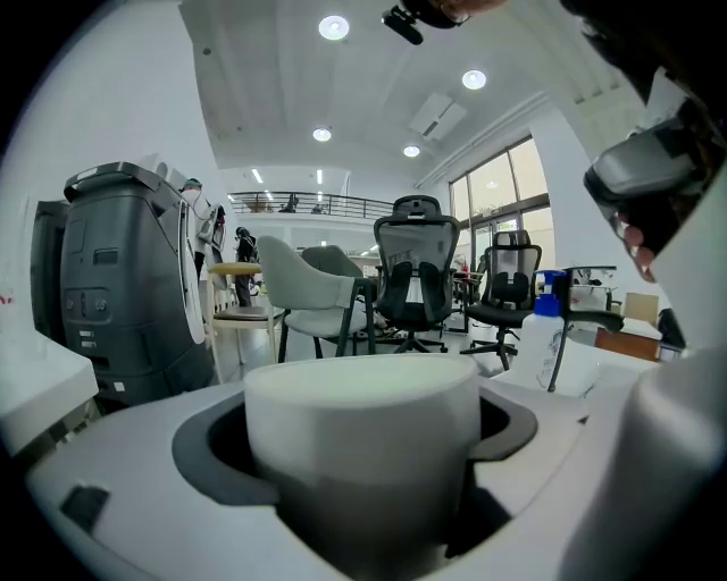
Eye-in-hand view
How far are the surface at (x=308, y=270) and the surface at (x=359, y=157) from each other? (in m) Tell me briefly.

Roughly 6.22 metres in a straight line.

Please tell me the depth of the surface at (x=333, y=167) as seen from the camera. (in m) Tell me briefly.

About 4.96 metres.

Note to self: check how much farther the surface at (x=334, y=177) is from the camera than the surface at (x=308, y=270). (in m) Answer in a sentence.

The surface at (x=334, y=177) is farther by 5.13 metres.

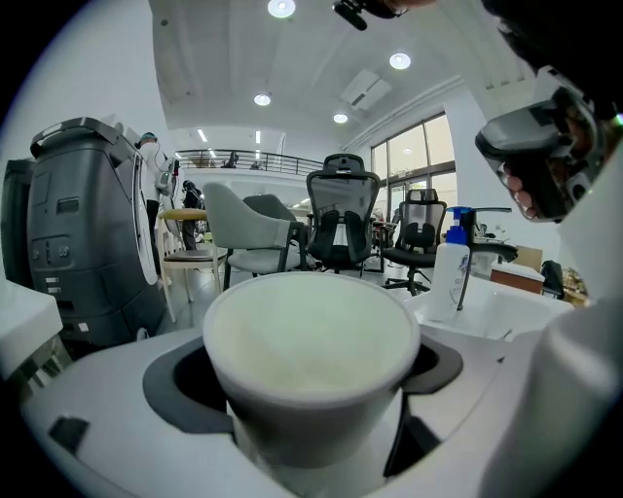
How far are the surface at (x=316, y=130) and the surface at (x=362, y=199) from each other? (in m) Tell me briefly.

Roughly 5.80 metres in a straight line.

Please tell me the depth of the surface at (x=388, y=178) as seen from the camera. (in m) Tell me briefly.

About 4.50 metres.

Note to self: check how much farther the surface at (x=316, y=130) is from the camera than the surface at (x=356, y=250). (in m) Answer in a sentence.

The surface at (x=316, y=130) is farther by 3.79 metres.

